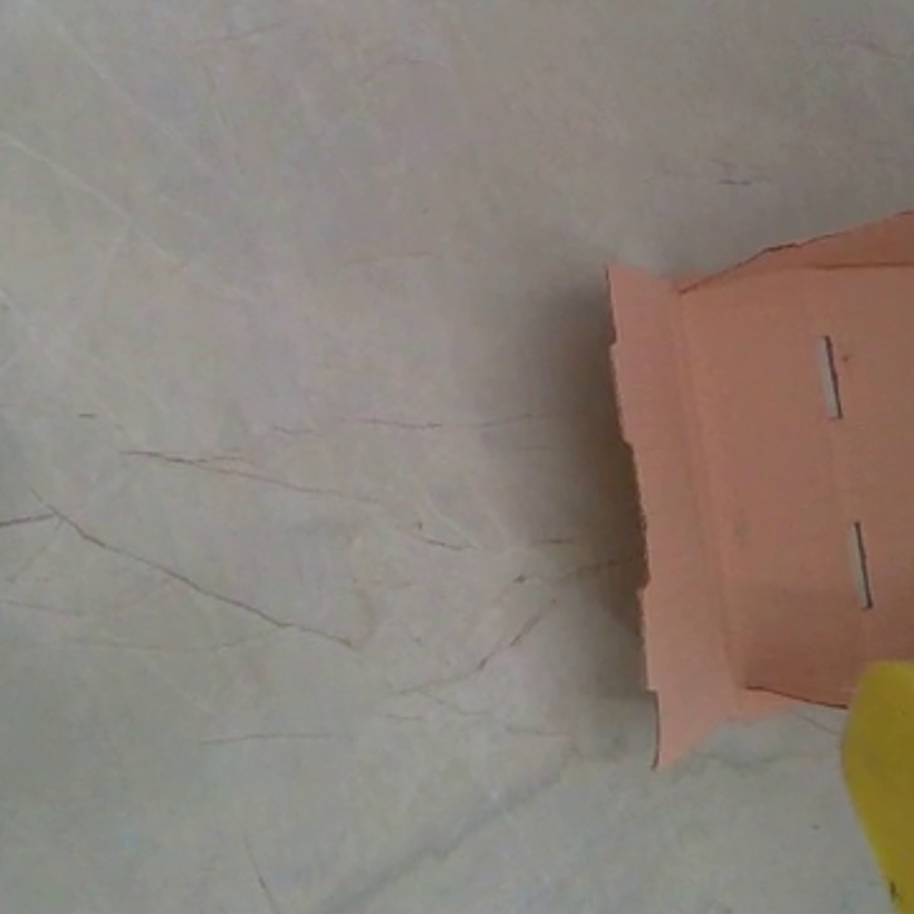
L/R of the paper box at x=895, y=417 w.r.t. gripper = Right.
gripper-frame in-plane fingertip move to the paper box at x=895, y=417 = Right 14 cm / down 5 cm.
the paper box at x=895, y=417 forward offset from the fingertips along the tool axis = 14 cm.
